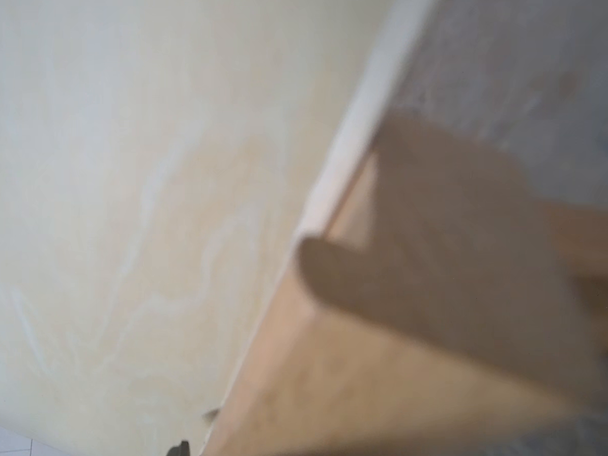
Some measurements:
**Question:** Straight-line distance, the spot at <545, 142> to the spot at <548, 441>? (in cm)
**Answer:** 4.9 centimetres.

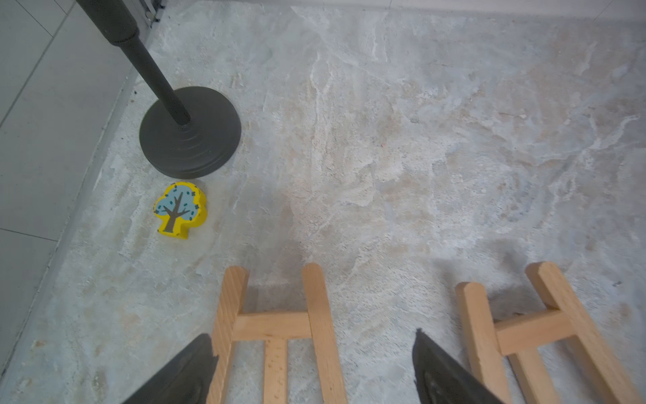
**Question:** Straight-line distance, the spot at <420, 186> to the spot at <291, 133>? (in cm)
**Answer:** 16.0 centimetres.

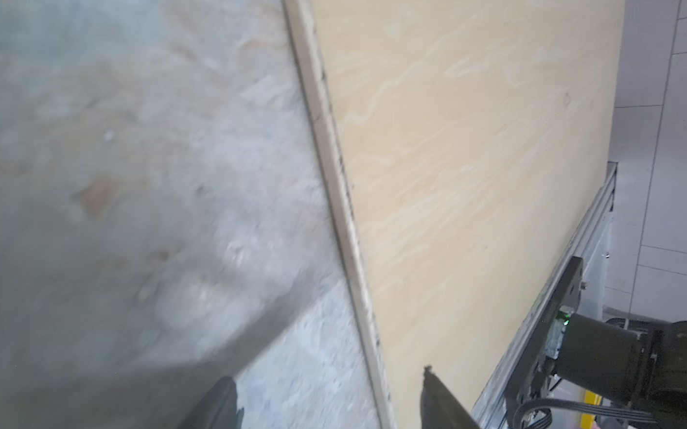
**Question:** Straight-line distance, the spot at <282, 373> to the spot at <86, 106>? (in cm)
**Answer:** 8.7 centimetres.

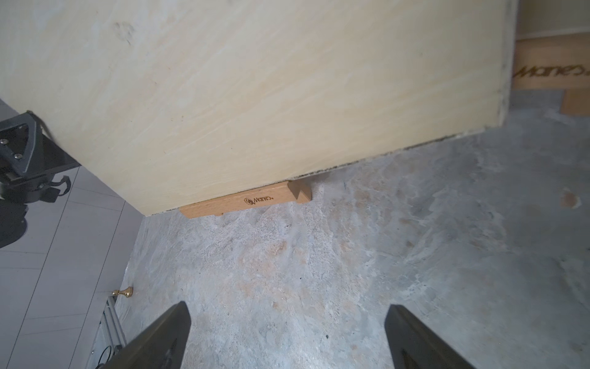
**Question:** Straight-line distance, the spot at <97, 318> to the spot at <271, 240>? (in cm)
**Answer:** 74.2 centimetres.

